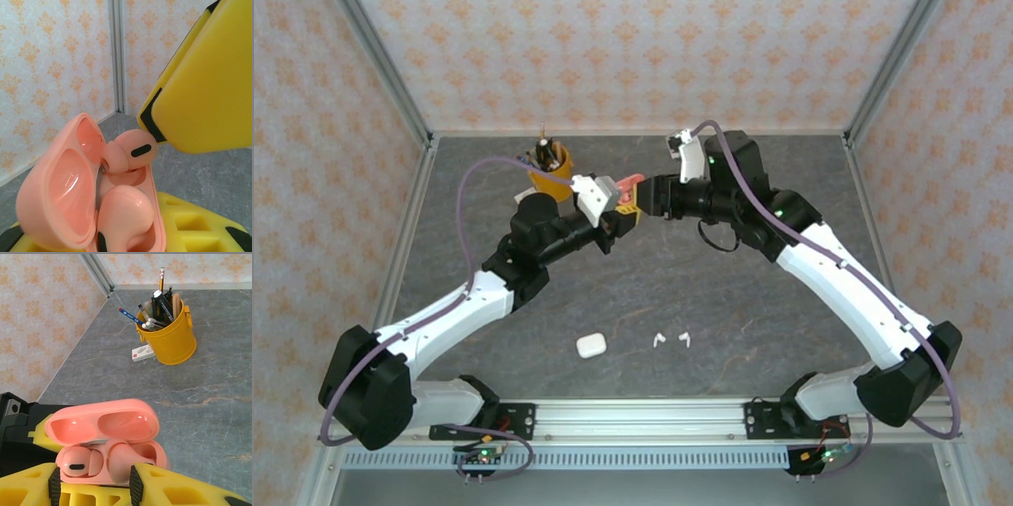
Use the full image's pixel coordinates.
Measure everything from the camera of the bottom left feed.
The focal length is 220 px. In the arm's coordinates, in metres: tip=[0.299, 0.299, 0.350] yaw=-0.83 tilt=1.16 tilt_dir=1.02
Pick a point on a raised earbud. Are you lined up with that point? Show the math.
Raised earbud: at (75, 462)
Where the gripper would land, going straight down: (115, 480)
Error right in the image ≈ -0.017 m
Error up in the image ≈ 0.010 m
Image right, in the arm's axes = (cos(yaw), sin(yaw)) = (cos(-0.83), sin(-0.83)) = (0.675, -0.738)
Image up, in the arm's axes = (-sin(yaw), cos(yaw)) = (0.738, 0.675)
Move = error right × image right + error up × image up = -0.017 × (0.675, -0.738) + 0.010 × (0.738, 0.675) = (-0.004, 0.019) m
New position = tip + move = (0.299, 0.299) + (-0.004, 0.019) = (0.295, 0.318) m
Distance to move = √((-0.004)² + 0.019²) = 0.019 m
Lined up (within 0.02 m)? 0.019 < 0.02, so yes
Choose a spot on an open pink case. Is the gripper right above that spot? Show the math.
Open pink case: at (103, 425)
Where the gripper would land, going straight down: (115, 480)
Error right in the image ≈ 0.002 m
Error up in the image ≈ 0.024 m
Image right, in the arm's axes = (cos(yaw), sin(yaw)) = (cos(-0.83), sin(-0.83)) = (0.675, -0.738)
Image up, in the arm's axes = (-sin(yaw), cos(yaw)) = (0.738, 0.675)
Move = error right × image right + error up × image up = 0.002 × (0.675, -0.738) + 0.024 × (0.738, 0.675) = (0.019, 0.015) m
New position = tip + move = (0.299, 0.299) + (0.019, 0.015) = (0.318, 0.314) m
Distance to move = √(0.019² + 0.015²) = 0.024 m
Lined up (within 0.02 m)? 0.024 ≥ 0.02, so no
